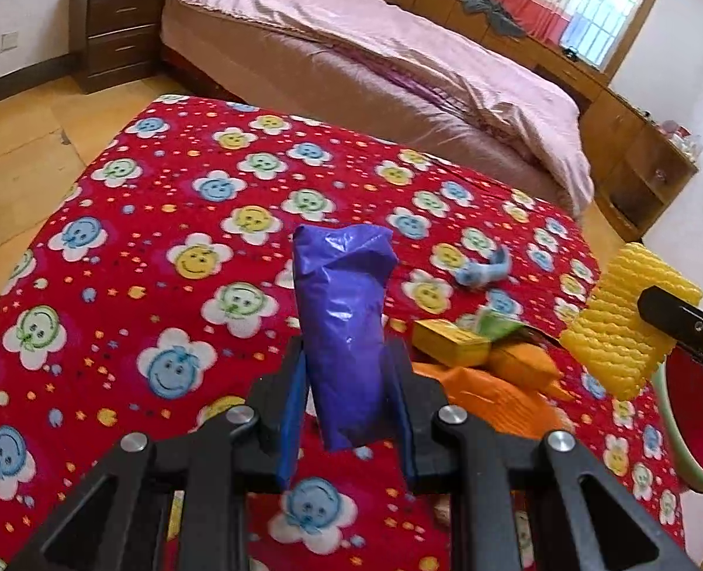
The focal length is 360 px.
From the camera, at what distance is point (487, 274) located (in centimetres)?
26.8

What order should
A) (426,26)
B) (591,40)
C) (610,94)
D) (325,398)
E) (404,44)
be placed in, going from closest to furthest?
(325,398) < (404,44) < (426,26) < (610,94) < (591,40)

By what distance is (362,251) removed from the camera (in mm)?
119

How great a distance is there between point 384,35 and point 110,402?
1.257 metres

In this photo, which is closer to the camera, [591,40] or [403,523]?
[403,523]

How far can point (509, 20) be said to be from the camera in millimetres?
2284

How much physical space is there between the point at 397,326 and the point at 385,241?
116 mm

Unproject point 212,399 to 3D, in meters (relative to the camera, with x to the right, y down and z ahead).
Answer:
(-0.069, 0.058, 0.165)

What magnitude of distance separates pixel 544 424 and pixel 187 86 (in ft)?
5.670

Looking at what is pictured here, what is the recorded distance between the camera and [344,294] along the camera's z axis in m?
0.113

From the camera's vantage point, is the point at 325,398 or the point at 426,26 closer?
the point at 325,398

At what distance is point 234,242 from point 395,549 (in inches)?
8.20

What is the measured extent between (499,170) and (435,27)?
1709 mm

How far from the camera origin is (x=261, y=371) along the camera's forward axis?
0.598 ft

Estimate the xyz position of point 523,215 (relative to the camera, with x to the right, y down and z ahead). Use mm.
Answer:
(209, -81, 393)

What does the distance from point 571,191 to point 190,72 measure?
1.537 m

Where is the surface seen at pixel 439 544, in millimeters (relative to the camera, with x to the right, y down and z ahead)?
(45, 137, 148)

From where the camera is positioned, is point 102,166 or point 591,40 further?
point 591,40

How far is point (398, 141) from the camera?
946mm

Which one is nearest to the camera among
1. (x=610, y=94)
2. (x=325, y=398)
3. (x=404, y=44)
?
(x=325, y=398)

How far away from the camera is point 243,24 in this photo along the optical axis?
0.988 metres

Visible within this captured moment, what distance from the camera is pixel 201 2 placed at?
3.382 feet

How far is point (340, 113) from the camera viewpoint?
0.986 meters
